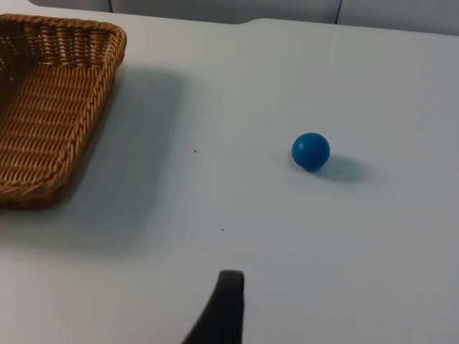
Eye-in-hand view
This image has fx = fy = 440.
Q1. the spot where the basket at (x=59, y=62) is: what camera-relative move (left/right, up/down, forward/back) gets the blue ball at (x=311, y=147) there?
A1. 0.331 m left, 0.130 m up and 0.132 m forward

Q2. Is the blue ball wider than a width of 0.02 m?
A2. Yes

